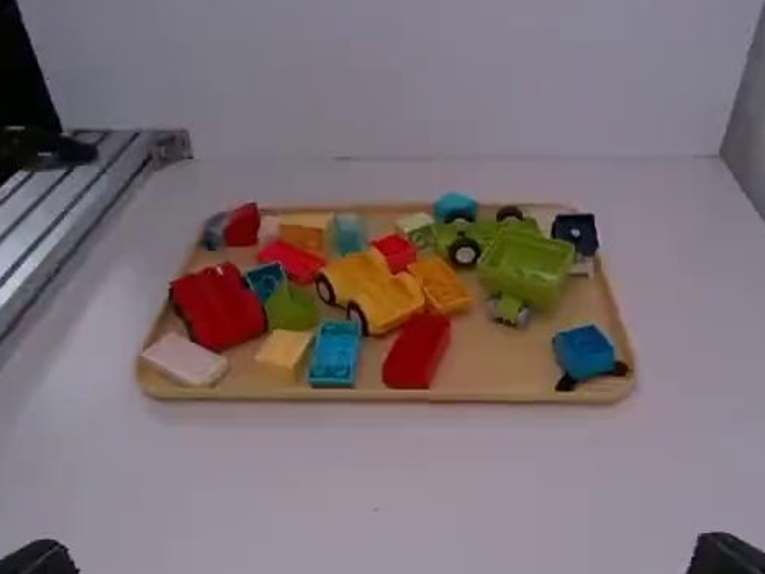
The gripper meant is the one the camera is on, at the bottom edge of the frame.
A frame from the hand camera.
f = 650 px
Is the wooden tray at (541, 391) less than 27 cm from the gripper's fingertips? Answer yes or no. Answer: no
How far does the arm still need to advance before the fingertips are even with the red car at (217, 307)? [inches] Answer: 15.9 in
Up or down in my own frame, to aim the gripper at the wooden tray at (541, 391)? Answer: down
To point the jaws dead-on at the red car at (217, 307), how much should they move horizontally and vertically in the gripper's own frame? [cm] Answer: left by 13.3 cm / down by 13.1 cm
